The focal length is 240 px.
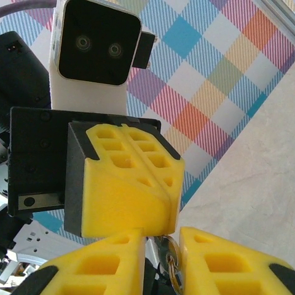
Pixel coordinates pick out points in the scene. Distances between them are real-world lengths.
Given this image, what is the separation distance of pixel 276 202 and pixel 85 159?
429 mm

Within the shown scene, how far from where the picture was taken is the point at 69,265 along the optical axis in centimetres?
6.6

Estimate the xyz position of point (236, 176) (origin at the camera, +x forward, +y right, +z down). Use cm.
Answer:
(58.0, 21.7, 7.1)

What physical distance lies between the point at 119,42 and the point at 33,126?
66 millimetres

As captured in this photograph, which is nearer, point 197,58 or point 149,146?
point 149,146

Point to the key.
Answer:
(174,259)

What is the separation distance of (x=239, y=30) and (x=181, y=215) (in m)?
0.58

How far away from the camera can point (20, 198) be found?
0.14 m

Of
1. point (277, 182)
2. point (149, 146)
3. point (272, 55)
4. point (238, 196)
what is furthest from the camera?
point (272, 55)

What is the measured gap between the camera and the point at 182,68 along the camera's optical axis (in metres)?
0.71

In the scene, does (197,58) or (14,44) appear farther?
(197,58)

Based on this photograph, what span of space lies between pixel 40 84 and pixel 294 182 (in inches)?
16.91

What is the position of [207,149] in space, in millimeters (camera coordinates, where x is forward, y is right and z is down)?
(766, 194, 7)

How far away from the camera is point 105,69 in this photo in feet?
0.47

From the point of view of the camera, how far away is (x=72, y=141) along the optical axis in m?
0.12

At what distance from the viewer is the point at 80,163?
10.4 cm

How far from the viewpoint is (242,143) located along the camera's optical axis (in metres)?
0.64

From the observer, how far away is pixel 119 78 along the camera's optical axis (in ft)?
0.49
